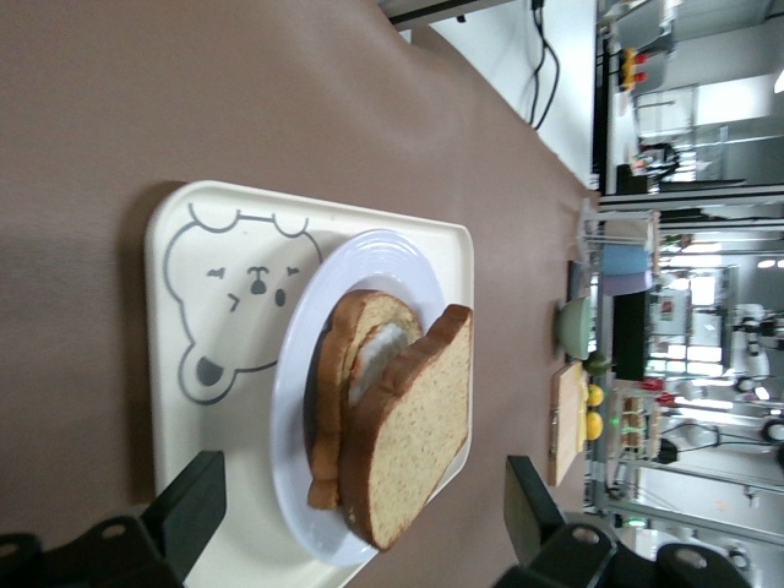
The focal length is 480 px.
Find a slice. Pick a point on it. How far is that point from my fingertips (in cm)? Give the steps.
Where the fingertips would meet: at (365, 478), depth ≈ 16.4 cm
Slice: at (407, 434), depth ≈ 27.0 cm
Forward = object depth − fingertip depth = 27.0 − 16.4 = 10.6 cm
Right of the fingertips ≈ 1.7 cm
Down from the fingertips ≈ 1.4 cm
Straight-line distance = √(forward² + right² + down²) = √(10.6² + 1.7² + 1.4²) = 10.8 cm
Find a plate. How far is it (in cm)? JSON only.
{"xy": [380, 260], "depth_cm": 32.9}
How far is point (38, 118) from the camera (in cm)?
17.7
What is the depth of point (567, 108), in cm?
105.6
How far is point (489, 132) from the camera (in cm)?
60.2
